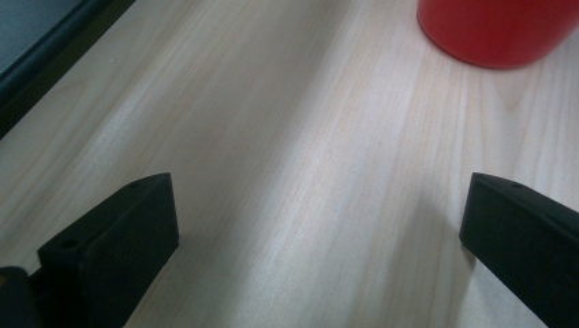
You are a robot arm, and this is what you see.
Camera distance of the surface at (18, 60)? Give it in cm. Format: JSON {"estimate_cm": 10.7}
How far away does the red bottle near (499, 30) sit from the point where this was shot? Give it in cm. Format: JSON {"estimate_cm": 11.2}
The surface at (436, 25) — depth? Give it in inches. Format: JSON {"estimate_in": 5.0}
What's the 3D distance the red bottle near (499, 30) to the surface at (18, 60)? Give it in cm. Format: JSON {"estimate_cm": 17.9}
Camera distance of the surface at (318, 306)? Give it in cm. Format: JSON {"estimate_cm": 9.0}
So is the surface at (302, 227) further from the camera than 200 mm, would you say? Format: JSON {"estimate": false}
